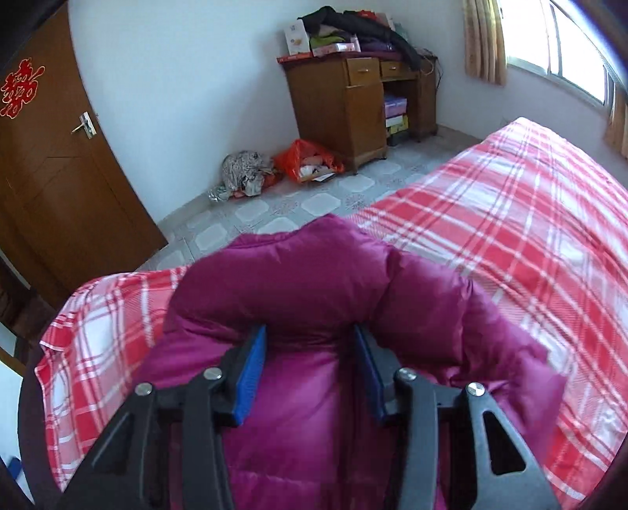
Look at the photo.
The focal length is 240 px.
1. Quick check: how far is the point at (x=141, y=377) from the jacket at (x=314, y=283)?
4.1 in.
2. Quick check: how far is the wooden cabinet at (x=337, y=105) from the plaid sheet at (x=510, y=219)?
49.8 in.
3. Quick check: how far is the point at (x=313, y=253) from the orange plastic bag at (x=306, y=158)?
55.3 in.
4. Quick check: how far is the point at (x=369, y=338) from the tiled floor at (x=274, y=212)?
49.0 in.
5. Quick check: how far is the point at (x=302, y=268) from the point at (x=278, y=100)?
65.9 in.
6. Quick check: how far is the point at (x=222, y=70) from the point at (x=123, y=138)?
27.4 in.
